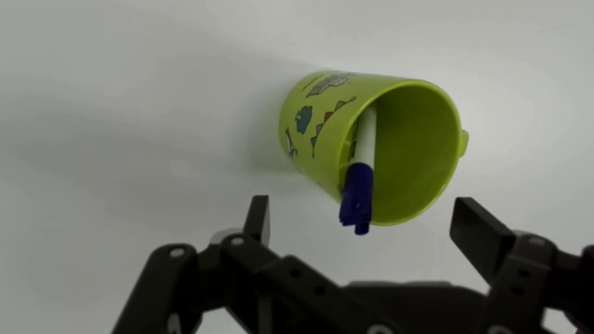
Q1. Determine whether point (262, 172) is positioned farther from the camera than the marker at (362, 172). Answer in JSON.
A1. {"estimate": true}

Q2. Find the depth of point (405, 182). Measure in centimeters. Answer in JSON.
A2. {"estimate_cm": 22.0}

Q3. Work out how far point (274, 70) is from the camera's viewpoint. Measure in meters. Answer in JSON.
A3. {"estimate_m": 0.235}

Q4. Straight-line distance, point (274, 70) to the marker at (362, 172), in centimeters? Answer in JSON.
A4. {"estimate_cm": 10.1}

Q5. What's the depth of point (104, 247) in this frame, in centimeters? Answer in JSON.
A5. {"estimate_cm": 23.0}

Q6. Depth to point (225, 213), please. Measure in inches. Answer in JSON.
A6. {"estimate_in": 10.1}

